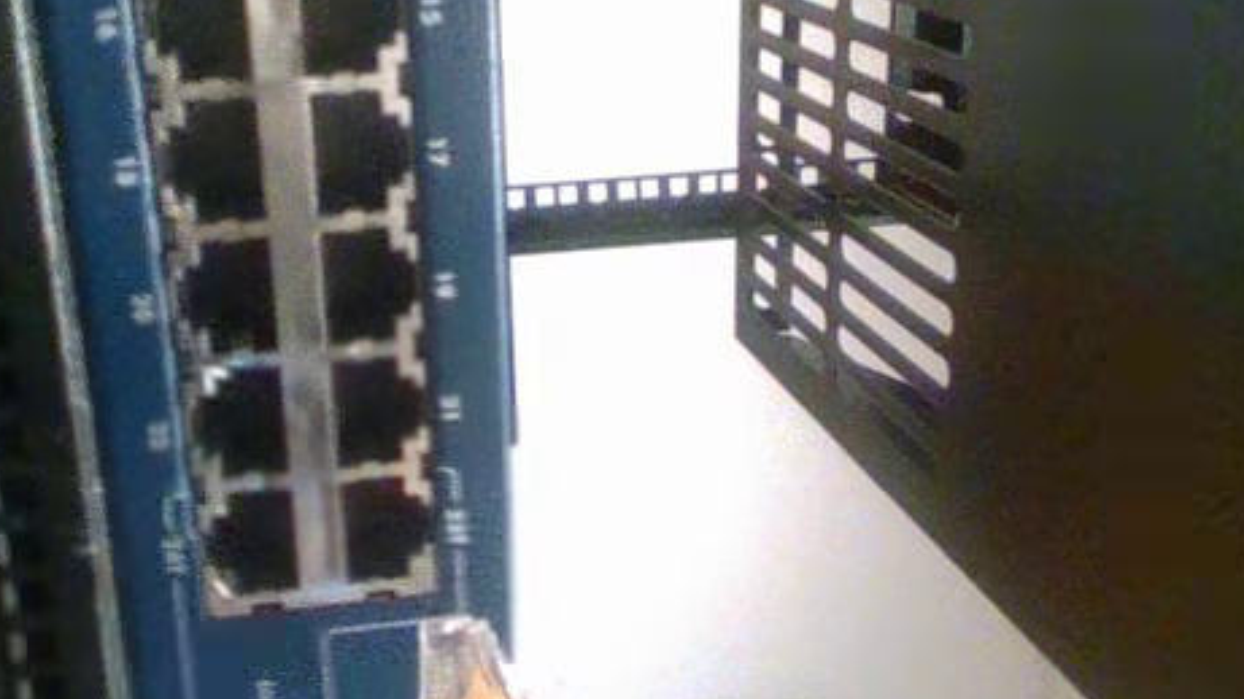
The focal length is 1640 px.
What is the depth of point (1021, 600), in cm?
41.9
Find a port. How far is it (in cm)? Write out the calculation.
Location: (368, 273)
Edges: (367, 230), (373, 338)
Size in pixels = √((373 - 367)² + (338 - 230)²) = 108 px
True size ≈ 1.2 cm
Distance = focal length × true size / size in pixels = 1640 × 1.2 / 108 = 18.2 cm
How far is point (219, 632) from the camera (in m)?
0.184
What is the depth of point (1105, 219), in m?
0.359
